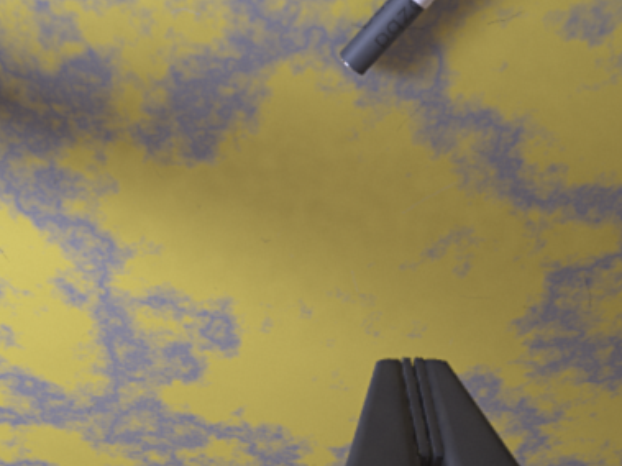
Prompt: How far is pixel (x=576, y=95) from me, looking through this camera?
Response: Roughly 11.6 inches.

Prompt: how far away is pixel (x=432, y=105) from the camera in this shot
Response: Roughly 11.6 inches.

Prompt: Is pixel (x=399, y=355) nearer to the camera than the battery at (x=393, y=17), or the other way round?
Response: The battery at (x=393, y=17).

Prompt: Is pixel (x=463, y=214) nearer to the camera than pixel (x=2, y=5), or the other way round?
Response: Pixel (x=2, y=5).

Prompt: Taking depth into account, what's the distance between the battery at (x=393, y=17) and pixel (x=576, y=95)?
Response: Roughly 4.0 inches.

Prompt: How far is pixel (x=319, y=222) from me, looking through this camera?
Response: Roughly 13.2 inches.

